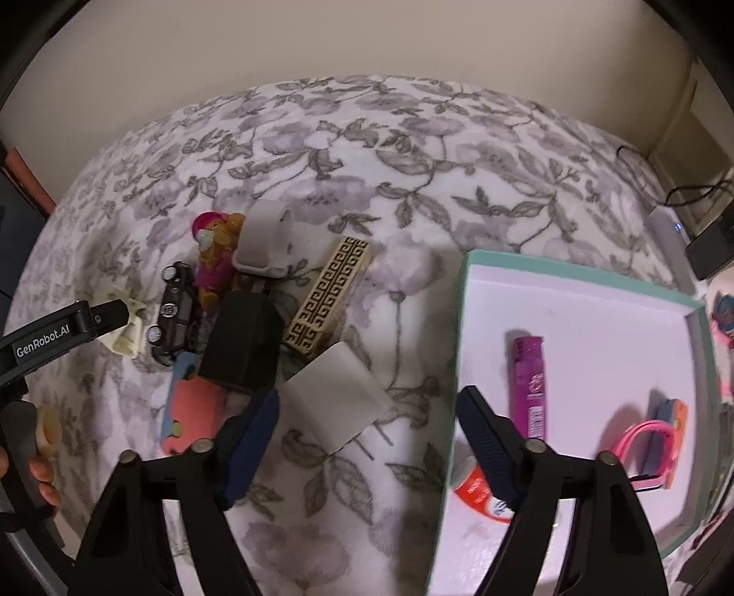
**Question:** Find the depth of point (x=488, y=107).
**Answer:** Its depth is about 26.2 cm.

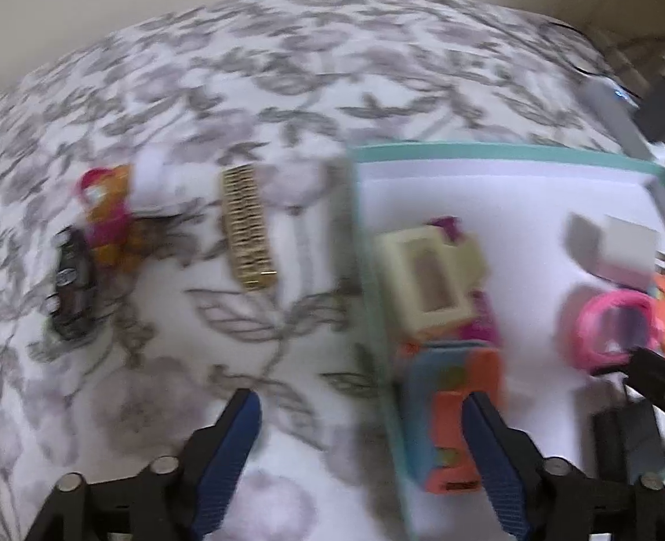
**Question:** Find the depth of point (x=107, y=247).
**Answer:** Its depth is about 17.9 cm.

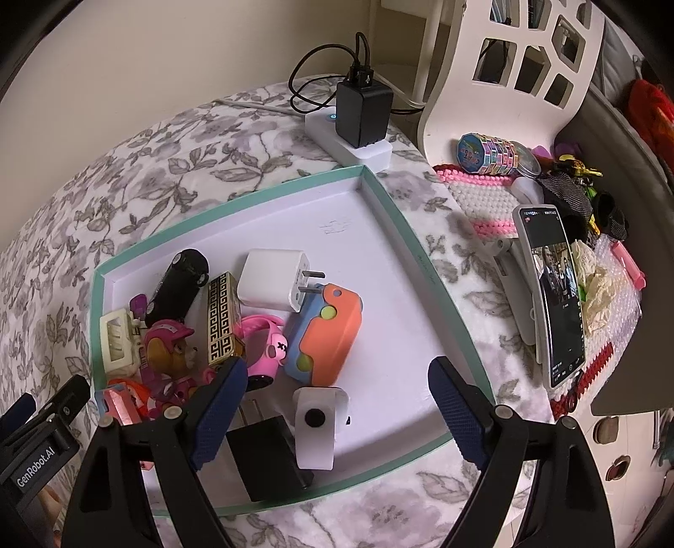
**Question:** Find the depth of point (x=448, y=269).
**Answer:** Its depth is about 21.2 cm.

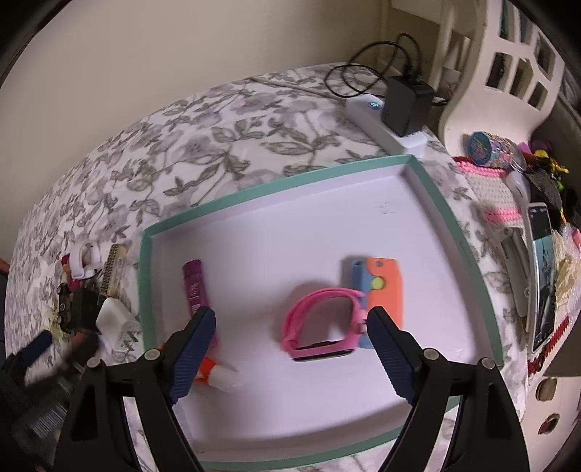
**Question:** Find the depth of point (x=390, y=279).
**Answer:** Its depth is about 15.5 cm.

